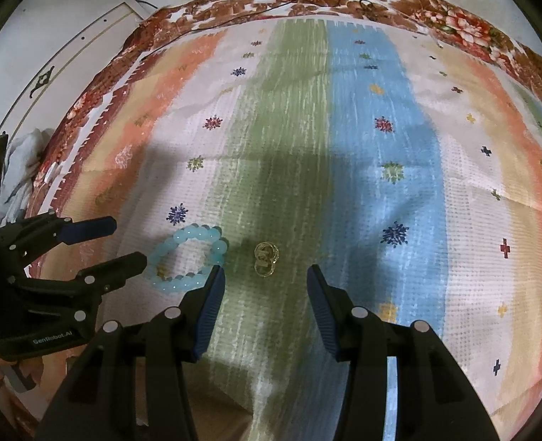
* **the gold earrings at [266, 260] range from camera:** 16 centimeters
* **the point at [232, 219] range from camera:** 18 centimeters
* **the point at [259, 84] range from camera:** 25 centimeters
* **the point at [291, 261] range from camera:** 16 centimeters
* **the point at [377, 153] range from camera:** 18 centimeters
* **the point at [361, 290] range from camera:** 14 centimeters
